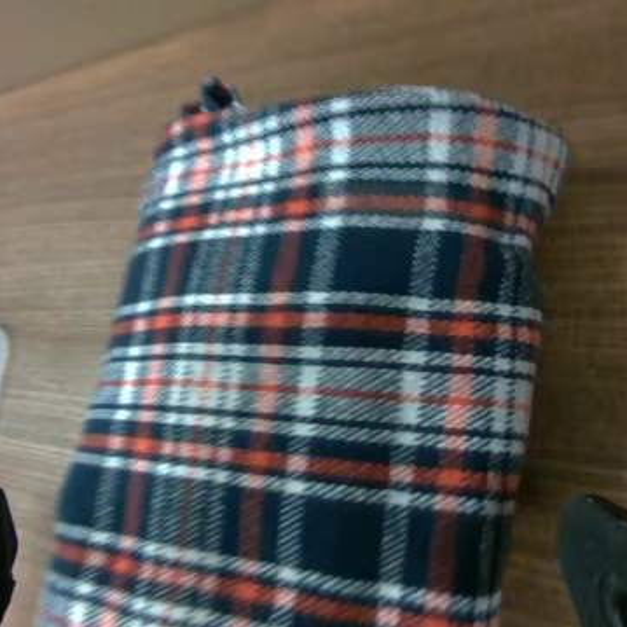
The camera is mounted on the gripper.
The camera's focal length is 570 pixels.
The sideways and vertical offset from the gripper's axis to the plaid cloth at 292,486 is 0.2 centimetres left and 3.3 centimetres down.
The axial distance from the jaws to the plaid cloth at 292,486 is 4.5 centimetres.
